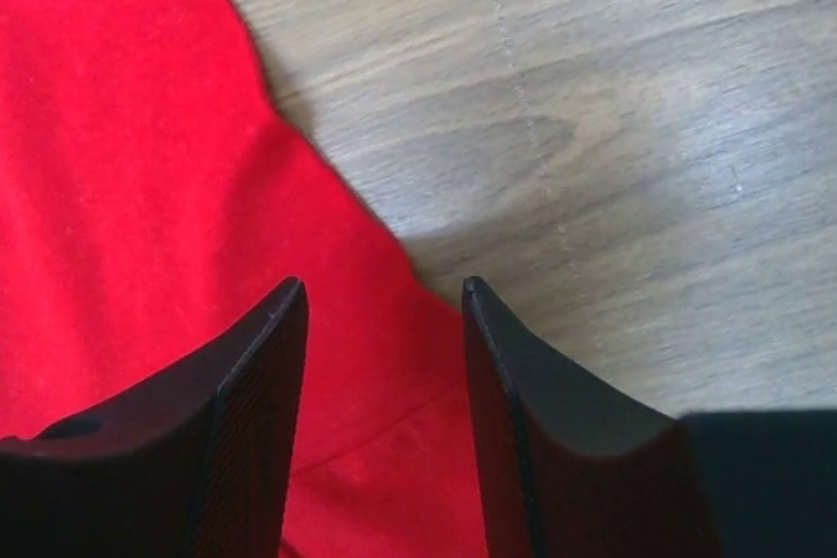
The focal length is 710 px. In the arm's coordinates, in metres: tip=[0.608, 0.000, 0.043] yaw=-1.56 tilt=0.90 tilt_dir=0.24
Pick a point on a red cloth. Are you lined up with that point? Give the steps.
Red cloth: pixel (70, 183)
Spot straight below the gripper: (406, 283)
Gap right in the image ≈ -0.094 m
Gap up in the image ≈ 0.025 m
Image right, in the arm's axes = (cos(yaw), sin(yaw)) = (cos(-1.56), sin(-1.56)) = (0.011, -1.000)
Image up, in the arm's axes = (-sin(yaw), cos(yaw)) = (1.000, 0.011)
Move = gap right · image right + gap up · image up = -0.094 · (0.011, -1.000) + 0.025 · (1.000, 0.011) = (0.024, 0.094) m
Goal = tip + move = (0.608, 0.000) + (0.024, 0.094) = (0.632, 0.094) m
Distance to move = √(0.024² + 0.094²) = 0.097 m
Lined up (within 0.02 m)? 0.097 ≥ 0.02, so no
